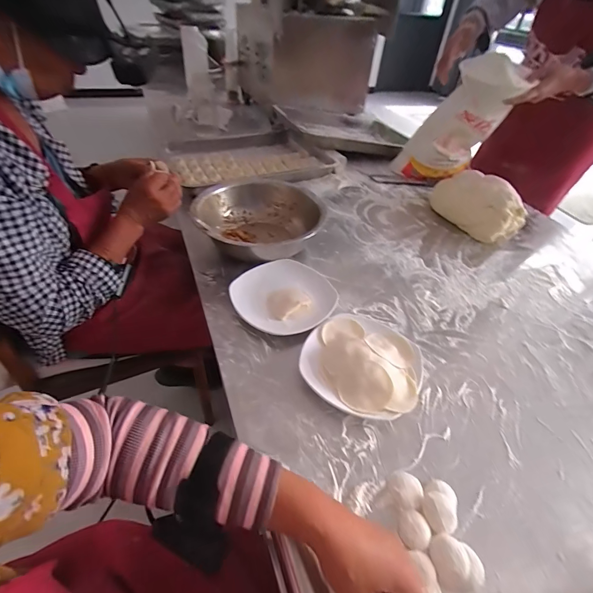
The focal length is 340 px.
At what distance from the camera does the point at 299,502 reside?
29.1 centimetres

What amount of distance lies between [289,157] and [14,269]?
0.822 m

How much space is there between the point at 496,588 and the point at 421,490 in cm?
10.5

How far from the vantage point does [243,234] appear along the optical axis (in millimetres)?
765

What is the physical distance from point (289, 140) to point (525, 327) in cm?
90.3

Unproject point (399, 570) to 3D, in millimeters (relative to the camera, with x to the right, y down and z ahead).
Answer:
(88, 234, 289)

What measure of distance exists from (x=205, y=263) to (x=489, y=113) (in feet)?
2.607

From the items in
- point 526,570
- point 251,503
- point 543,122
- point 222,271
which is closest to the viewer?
point 251,503

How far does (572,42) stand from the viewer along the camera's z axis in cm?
84.5

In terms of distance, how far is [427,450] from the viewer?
1.473ft

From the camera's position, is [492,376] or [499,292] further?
[499,292]

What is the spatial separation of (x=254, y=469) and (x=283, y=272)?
425mm

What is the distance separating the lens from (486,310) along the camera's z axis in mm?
657

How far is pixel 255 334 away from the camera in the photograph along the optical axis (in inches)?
22.40

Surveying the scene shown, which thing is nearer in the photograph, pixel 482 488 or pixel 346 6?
pixel 482 488

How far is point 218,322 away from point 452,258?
0.540m

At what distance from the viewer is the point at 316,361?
1.738 ft

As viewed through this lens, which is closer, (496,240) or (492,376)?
(492,376)

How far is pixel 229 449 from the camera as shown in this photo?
319 mm

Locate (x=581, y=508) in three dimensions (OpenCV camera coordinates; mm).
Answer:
(348, 258, 414)

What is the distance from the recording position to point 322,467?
1.401ft

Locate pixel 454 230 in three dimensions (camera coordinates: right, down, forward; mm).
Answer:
(401, -167, 861)

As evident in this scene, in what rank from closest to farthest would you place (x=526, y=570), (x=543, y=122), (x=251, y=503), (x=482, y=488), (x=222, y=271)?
1. (x=251, y=503)
2. (x=526, y=570)
3. (x=482, y=488)
4. (x=222, y=271)
5. (x=543, y=122)
